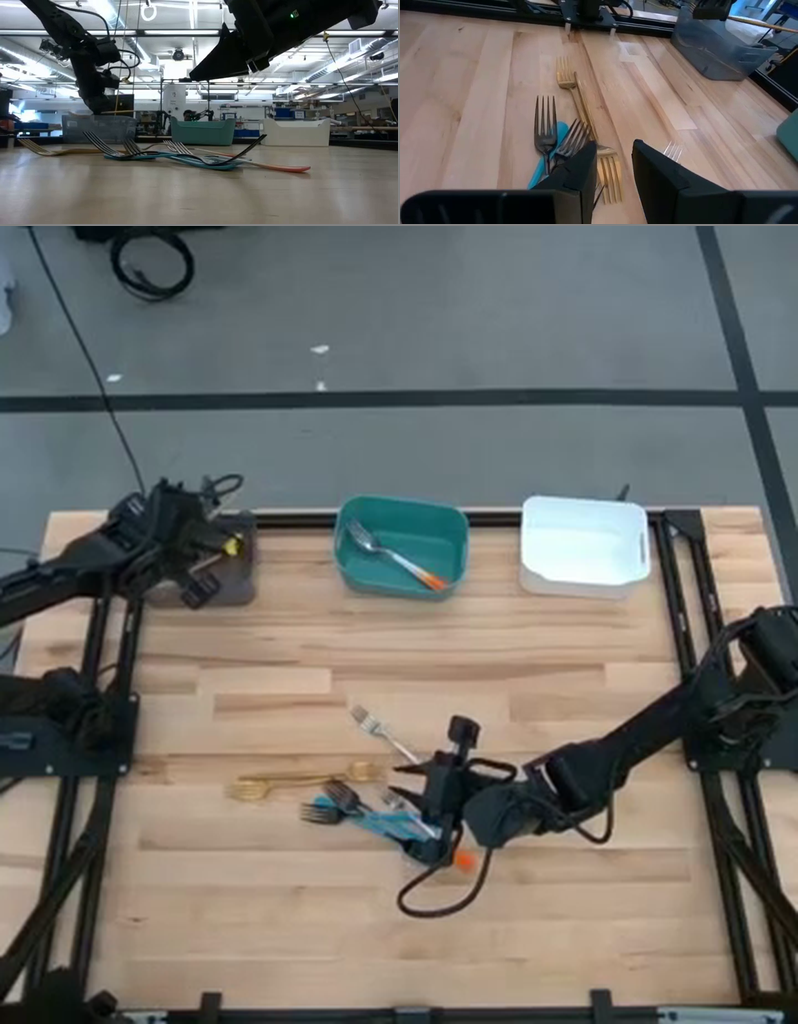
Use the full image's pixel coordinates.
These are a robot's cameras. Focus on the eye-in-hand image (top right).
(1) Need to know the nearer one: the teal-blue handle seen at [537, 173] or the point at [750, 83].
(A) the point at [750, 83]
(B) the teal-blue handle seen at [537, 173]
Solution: B
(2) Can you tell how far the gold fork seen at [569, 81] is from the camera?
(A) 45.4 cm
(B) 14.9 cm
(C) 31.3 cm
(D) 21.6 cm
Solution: C
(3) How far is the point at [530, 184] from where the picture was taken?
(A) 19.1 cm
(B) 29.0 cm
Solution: A
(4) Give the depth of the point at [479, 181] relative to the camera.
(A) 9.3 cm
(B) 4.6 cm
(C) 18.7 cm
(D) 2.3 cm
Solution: C
